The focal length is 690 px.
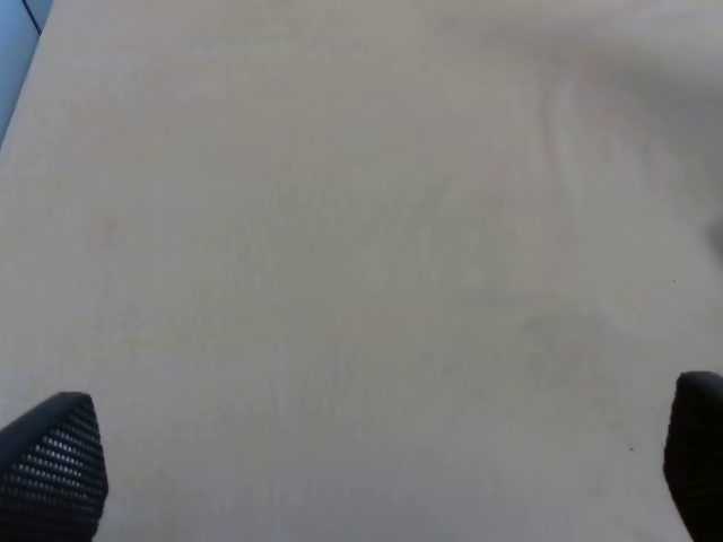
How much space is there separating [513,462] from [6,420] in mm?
274

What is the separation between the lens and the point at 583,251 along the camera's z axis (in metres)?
0.430

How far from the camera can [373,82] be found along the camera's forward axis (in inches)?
20.60

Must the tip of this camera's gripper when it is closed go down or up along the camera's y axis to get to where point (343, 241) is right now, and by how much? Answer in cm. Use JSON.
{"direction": "up", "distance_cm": 4.8}

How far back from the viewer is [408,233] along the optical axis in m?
0.443

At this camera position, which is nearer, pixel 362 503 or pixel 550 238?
pixel 362 503

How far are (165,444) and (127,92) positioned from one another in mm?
287

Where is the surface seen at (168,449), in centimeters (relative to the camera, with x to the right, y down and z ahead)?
(-10.4, 9.4, 36.8)

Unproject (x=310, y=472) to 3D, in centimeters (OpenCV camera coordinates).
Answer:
(-2.8, 10.4, 35.9)

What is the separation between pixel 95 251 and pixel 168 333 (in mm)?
83

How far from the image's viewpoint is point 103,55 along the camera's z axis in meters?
0.550

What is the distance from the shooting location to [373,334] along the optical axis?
0.402m

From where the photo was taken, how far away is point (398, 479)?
0.355 metres

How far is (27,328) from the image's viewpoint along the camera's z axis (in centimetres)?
41.2

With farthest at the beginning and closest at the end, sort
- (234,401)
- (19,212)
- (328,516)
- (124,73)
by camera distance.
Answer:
(124,73) > (19,212) > (234,401) > (328,516)

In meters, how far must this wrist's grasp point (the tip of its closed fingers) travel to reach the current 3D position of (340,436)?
0.256

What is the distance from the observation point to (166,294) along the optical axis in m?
0.423

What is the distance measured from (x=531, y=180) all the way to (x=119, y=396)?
0.292 metres

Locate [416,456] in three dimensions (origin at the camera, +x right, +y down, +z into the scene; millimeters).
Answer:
(27, 96, 361)

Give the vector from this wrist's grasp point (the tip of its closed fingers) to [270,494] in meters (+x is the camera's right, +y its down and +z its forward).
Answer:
(-0.052, 0.085, 0.233)

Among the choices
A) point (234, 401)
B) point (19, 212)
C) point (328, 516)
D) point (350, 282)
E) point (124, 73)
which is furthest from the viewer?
point (124, 73)

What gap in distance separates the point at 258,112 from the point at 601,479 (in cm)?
33.8

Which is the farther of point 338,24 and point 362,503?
point 338,24

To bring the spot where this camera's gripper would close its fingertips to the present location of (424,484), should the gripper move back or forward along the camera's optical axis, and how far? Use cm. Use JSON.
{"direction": "forward", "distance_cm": 23.3}

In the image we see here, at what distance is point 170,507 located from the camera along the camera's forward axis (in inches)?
13.82

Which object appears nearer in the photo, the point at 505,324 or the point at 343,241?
the point at 505,324

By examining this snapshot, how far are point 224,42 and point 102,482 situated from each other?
0.492m
